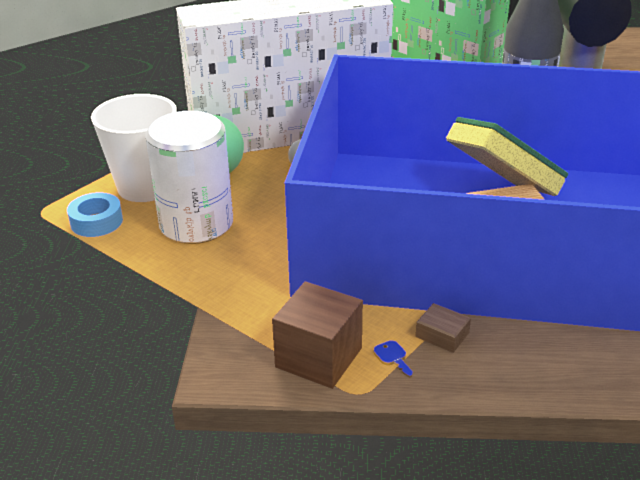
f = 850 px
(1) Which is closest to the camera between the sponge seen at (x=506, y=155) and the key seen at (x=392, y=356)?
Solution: key
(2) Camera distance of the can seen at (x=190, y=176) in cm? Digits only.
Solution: 78
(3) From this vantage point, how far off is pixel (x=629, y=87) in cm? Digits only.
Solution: 86
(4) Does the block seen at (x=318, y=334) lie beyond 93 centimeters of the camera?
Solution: nope
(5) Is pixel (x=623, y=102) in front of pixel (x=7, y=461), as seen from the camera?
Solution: yep
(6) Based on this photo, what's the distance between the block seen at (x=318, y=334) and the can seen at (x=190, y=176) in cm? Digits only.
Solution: 22
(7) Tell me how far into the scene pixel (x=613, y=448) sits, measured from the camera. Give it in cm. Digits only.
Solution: 172
